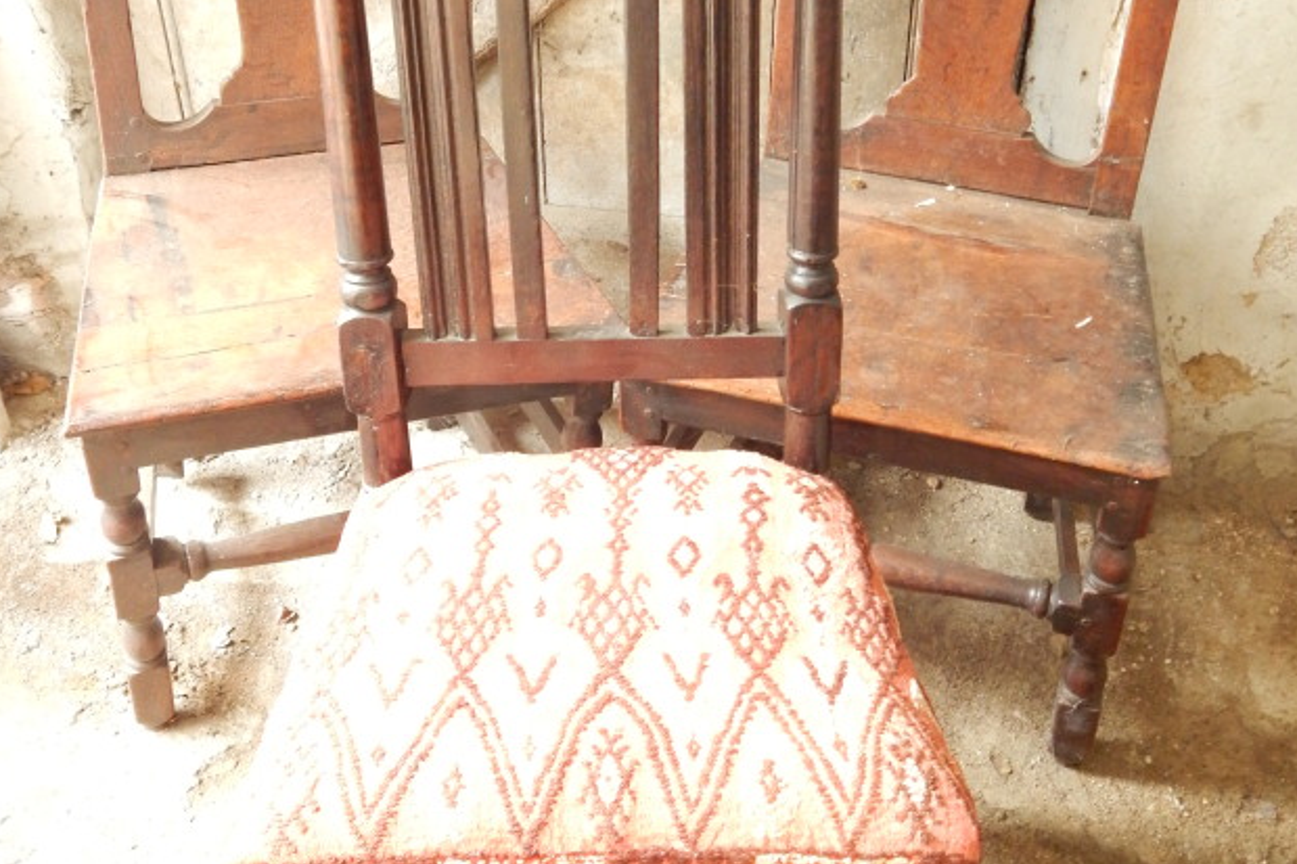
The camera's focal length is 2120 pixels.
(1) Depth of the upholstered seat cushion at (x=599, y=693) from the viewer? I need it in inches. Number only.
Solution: 53.6
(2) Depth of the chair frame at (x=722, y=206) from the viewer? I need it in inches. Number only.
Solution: 58.7
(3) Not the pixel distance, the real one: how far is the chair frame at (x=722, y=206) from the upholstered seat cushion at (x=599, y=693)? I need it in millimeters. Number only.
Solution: 354
